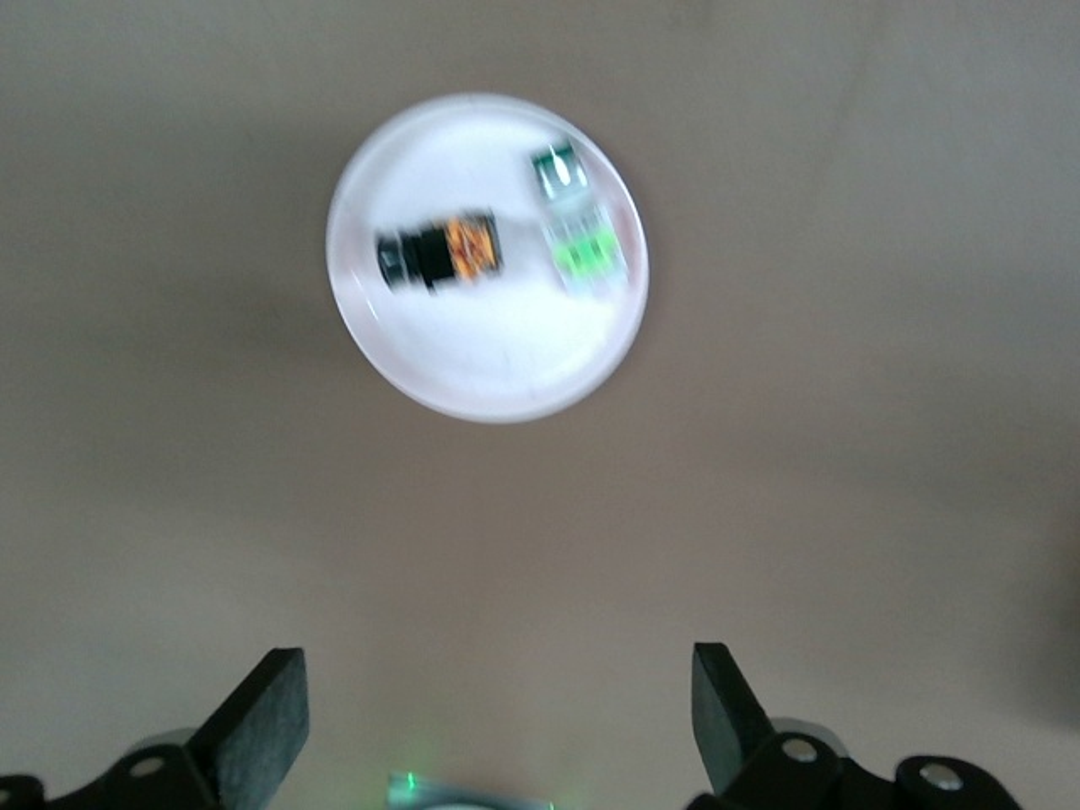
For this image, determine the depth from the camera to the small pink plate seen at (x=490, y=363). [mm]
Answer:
417
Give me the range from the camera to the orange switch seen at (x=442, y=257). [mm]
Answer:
357
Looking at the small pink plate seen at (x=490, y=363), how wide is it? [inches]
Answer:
7.3
